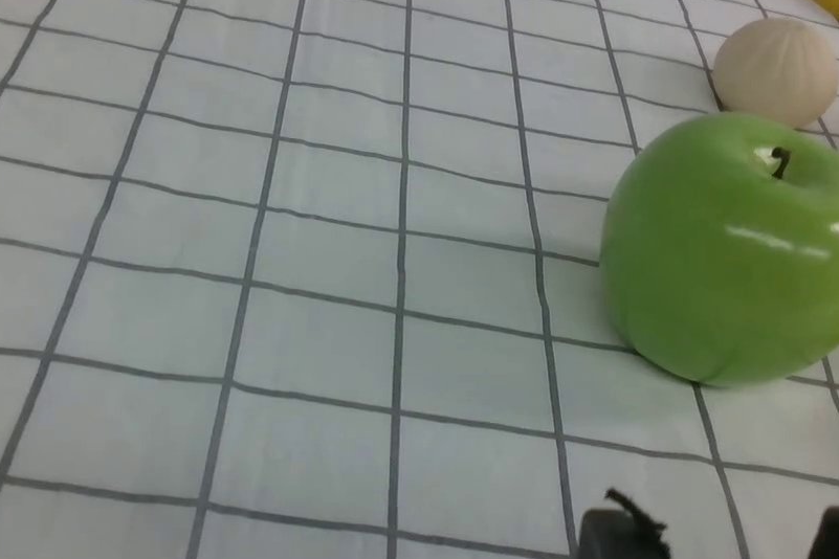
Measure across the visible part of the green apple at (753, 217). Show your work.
Actual size ≈ 7.9 cm
Endpoints: (689, 379), (789, 129)
Apparent size = √((789 − 689)² + (379 − 129)²) = 269 px
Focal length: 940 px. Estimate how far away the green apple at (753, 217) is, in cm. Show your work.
Depth = focal length × actual size / apparent size = 940 × 7.9 / 269 = 27.6 cm
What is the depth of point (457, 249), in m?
0.323
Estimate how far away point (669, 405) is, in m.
0.291
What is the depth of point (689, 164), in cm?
26.8
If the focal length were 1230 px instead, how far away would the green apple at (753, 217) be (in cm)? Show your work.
Depth = focal length × actual size / apparent size = 1230 × 7.9 / 269 = 36.1 cm
